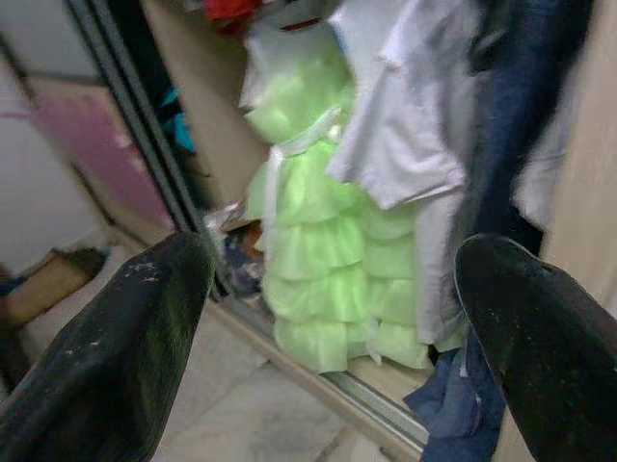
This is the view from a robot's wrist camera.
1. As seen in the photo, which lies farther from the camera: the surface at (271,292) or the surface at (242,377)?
The surface at (242,377) is farther.
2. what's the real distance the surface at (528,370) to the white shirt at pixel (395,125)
roughly 38.0 centimetres
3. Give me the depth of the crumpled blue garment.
Depth: 61.4 centimetres.
